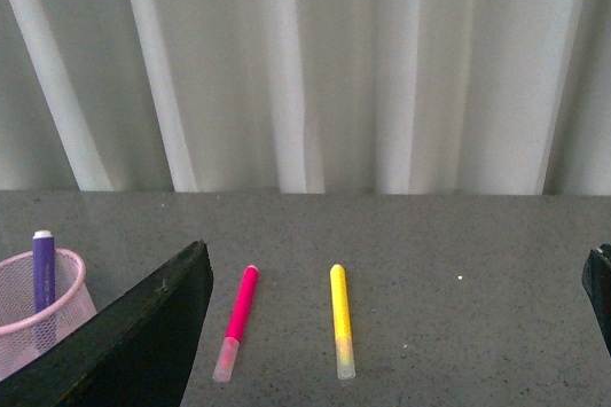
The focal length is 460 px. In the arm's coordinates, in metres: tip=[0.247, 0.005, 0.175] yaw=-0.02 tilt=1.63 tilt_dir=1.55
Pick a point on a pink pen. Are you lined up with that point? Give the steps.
Pink pen: at (237, 319)
Going straight down, the gripper lands: below the image
Offset right in the image: about -0.130 m
Offset up in the image: about 0.245 m
Image right, in the arm's axes = (cos(yaw), sin(yaw)) = (cos(-0.02), sin(-0.02)) = (1.000, -0.020)
Image up, in the arm's axes = (-sin(yaw), cos(yaw)) = (0.020, 1.000)
Move = offset right * image right + offset up * image up = -0.130 * (1.000, -0.020) + 0.245 * (0.020, 1.000) = (-0.125, 0.248) m
Target = tip + move = (0.247, 0.005) + (-0.125, 0.248) = (0.122, 0.253) m
Length of the move = sqrt((-0.125)^2 + 0.248^2) = 0.278 m
Lined up (within 0.02 m)? 0.278 >= 0.02, so no
